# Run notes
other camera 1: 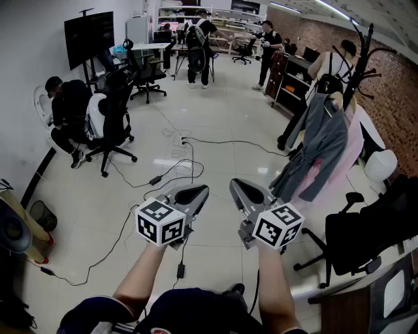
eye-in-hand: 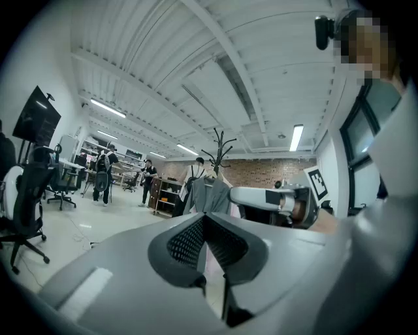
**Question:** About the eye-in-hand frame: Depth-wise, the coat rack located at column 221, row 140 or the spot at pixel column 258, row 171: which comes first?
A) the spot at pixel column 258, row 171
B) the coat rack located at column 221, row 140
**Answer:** B

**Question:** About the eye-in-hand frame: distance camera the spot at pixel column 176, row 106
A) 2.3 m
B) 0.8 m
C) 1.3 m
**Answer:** A

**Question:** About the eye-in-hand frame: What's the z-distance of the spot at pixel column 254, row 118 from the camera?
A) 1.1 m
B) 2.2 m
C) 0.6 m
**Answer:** B

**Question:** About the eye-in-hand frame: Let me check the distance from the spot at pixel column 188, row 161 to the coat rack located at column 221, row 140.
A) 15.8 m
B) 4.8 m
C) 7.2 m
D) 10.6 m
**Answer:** B

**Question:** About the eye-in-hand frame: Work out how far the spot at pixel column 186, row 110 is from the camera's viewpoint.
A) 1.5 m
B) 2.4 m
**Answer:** B

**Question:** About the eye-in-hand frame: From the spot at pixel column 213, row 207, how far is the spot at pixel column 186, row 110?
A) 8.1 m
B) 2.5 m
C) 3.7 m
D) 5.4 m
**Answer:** B

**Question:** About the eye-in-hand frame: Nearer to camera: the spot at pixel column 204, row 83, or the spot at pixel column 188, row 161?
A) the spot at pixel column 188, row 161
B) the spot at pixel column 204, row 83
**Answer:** B

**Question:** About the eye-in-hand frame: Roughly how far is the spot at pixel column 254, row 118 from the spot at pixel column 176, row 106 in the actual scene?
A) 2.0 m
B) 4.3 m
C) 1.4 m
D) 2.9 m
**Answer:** A

